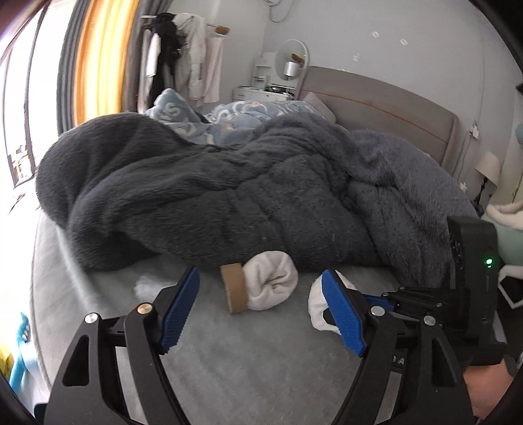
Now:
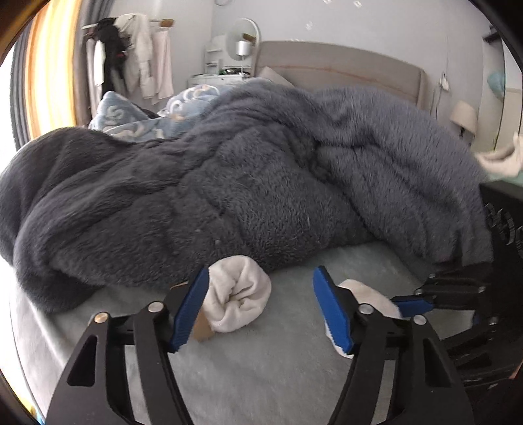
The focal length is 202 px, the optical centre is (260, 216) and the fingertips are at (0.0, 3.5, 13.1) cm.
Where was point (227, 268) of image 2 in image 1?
[270, 258]
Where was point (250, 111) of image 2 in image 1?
[299, 140]
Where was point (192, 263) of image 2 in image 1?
[240, 251]
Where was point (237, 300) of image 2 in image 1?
[271, 285]
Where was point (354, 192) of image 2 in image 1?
[371, 222]
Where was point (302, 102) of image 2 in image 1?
[343, 141]
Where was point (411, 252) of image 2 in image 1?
[409, 277]
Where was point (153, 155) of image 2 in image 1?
[217, 160]
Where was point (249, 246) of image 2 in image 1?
[286, 247]
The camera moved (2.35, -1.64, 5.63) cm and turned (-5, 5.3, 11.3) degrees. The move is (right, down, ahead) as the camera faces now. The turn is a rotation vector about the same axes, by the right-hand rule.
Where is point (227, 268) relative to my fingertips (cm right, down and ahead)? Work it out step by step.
Same point in image 1: (270, 258)
Lens distortion: small
Without the rotation = (270, 258) rotated by (5, -5.3, -11.3) degrees = (258, 239)
Parallax in x = 258 − 227 = 31 px
Pixels from centre = 258 − 260 = -2 px
Depth = (focal length × move right − pixels from centre × move ahead) / parallax = (202 × 2.35 − (-2) × 5.63) / 31 = (474.7 − (-11.26)) / 31 = 485.96 / 31 = 15.7 cm
Right of the camera ≈ -2.6 cm
Down from the camera ≈ 4.2 cm
Offset = (right, down, depth) − fingertips = (-2.6, 4.2, 15.7) − (0.0, 3.5, 13.1) = (-2.6, 0.7, 2.6) cm
Is that point where the fingertips would close? no
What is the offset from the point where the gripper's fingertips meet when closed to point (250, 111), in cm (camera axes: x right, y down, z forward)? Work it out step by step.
Same point in image 1: (299, 140)
Lens distortion: too large to triangulate
Depth by eye ≈ 27.1 cm
Right of the camera ≈ -1.4 cm
Down from the camera ≈ -15.6 cm
Offset = (right, down, depth) − fingertips = (-1.4, -15.6, 27.1) − (0.0, 3.5, 13.1) = (-1.4, -19.1, 14.0) cm
Is that point where the fingertips would close? no
